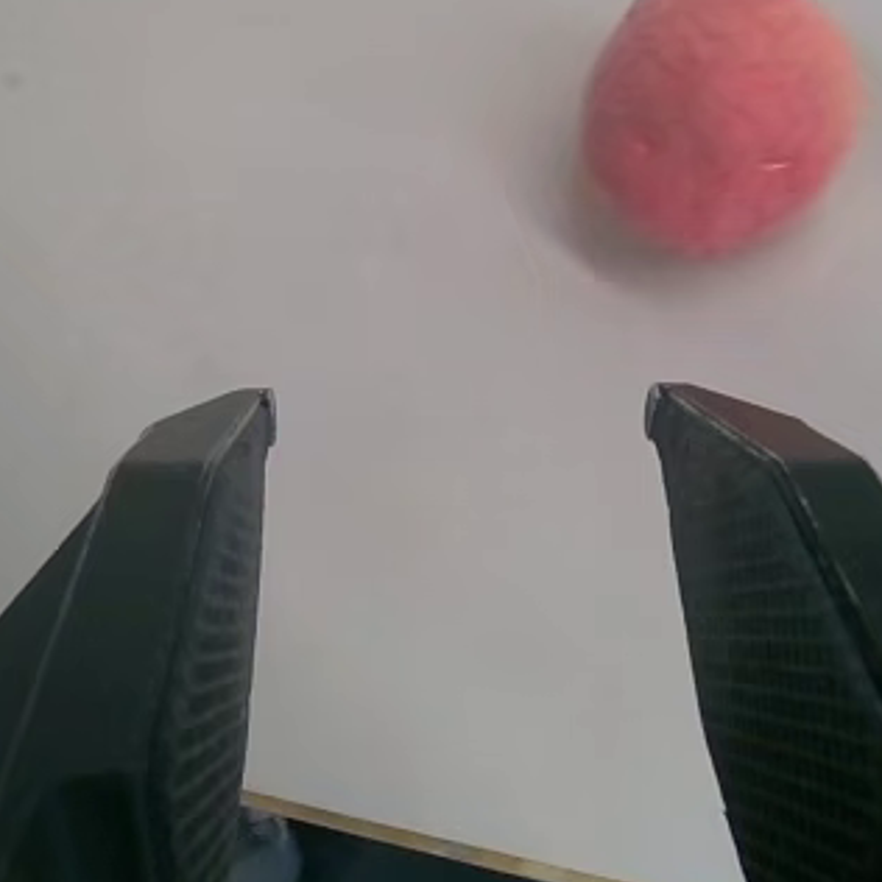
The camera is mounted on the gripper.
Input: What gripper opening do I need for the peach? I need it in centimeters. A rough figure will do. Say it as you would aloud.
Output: six centimetres
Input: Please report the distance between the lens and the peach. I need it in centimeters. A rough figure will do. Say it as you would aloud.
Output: twenty-three centimetres
